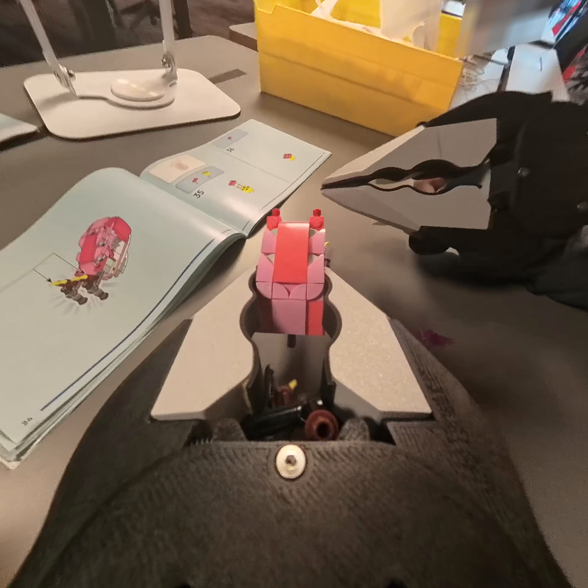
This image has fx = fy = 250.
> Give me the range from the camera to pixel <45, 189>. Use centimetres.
Around 21.5 cm.
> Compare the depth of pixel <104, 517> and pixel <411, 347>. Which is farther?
Pixel <411, 347>.
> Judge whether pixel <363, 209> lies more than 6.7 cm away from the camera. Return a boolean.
True
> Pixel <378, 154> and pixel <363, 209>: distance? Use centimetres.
Around 3.2 cm.
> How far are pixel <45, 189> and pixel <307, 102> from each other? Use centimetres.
Around 36.2 cm.
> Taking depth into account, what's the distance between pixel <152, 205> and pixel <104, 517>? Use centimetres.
Around 20.5 cm.
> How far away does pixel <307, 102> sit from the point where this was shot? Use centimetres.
Around 38.8 cm.
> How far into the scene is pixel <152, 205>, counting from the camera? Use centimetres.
Around 19.7 cm.
